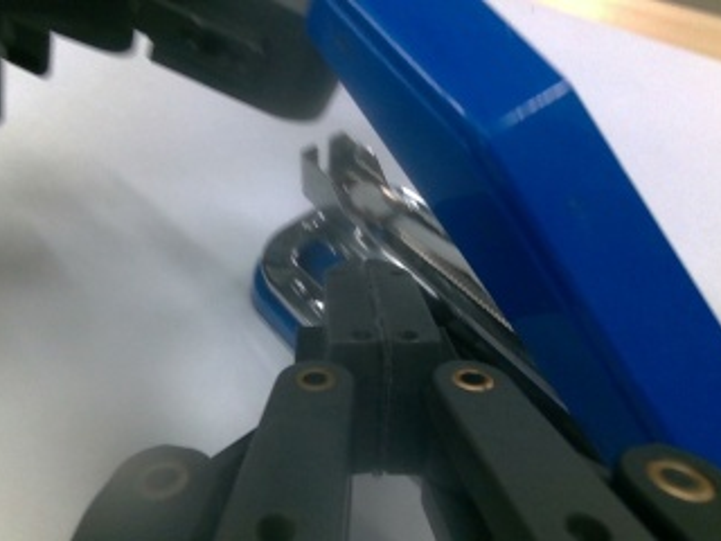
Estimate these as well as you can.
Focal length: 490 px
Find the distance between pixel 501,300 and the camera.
From where the picture was taken, pixel 501,300 is about 8.2 centimeters away.
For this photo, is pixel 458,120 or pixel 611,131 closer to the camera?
The nearer to the camera, of pixel 458,120 and pixel 611,131, is pixel 458,120.
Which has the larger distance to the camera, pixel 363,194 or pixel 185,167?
Ranking pixel 363,194 and pixel 185,167 by depth, the farther comes out as pixel 185,167.
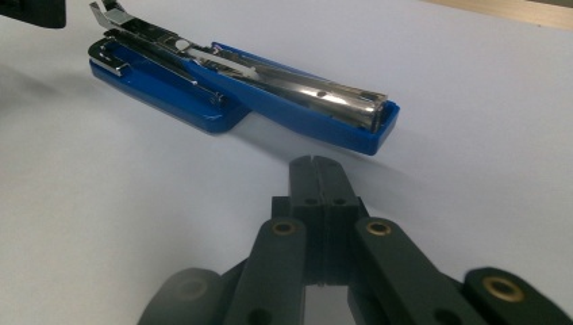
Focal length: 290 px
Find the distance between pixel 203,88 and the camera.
From where the picture was taken, pixel 203,88 is about 16.5 centimeters away.
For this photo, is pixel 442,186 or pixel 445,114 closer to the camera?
The nearer to the camera, of pixel 442,186 and pixel 445,114, is pixel 442,186.
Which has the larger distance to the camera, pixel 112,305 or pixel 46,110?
Ranking pixel 112,305 and pixel 46,110 by depth, the farther comes out as pixel 46,110.
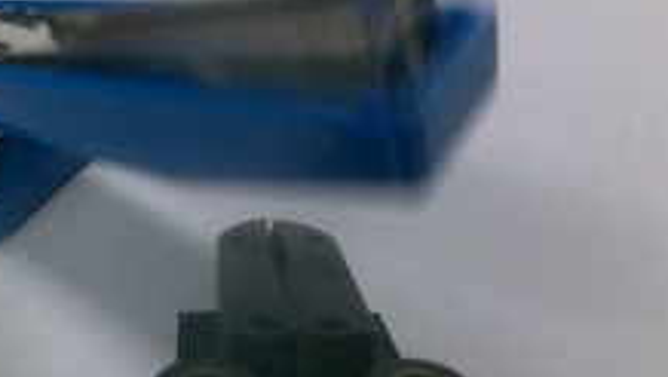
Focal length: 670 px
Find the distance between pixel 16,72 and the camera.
From where the picture was taken, pixel 16,72 is about 8.6 centimeters away.
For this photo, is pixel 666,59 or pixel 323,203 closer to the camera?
The nearer to the camera, of pixel 666,59 and pixel 323,203, is pixel 323,203.
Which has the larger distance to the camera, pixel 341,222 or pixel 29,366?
Ranking pixel 341,222 and pixel 29,366 by depth, the farther comes out as pixel 341,222.
